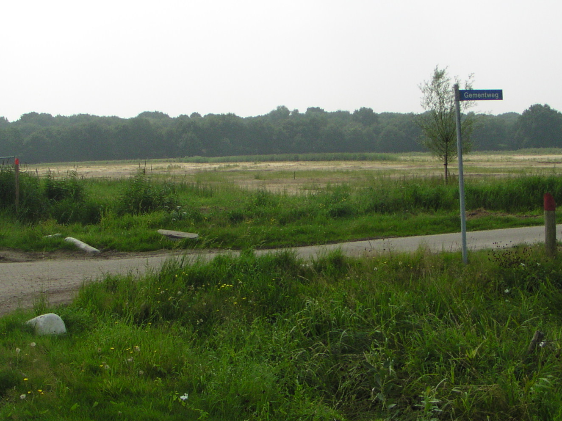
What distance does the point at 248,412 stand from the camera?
200 inches

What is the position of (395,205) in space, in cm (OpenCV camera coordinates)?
(337, -16, 1724)

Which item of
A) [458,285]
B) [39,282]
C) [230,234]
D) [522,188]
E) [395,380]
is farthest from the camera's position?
[522,188]

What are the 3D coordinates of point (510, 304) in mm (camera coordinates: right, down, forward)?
(2927, 1197, 7538)

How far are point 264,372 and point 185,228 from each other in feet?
32.5

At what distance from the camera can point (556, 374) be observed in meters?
5.45

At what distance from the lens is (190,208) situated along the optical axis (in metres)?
17.1

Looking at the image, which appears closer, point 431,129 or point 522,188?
point 522,188

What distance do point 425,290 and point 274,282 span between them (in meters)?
2.15

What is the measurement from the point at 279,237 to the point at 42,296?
22.2 ft

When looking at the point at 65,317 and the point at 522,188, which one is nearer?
the point at 65,317

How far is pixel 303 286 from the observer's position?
27.4 ft

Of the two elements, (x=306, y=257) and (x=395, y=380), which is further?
(x=306, y=257)

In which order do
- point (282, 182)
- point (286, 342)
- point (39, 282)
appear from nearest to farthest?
point (286, 342)
point (39, 282)
point (282, 182)

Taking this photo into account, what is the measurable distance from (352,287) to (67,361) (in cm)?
373

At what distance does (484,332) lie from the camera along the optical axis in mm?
6506

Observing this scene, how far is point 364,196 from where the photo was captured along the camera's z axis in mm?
18188

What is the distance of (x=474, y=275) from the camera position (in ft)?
27.4

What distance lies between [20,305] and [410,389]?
5410mm

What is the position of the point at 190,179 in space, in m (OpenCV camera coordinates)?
(-5.78, -1.98, 37.23)

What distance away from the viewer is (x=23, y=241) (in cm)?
1404

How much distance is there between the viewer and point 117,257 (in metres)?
12.7

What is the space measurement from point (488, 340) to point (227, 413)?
9.19ft
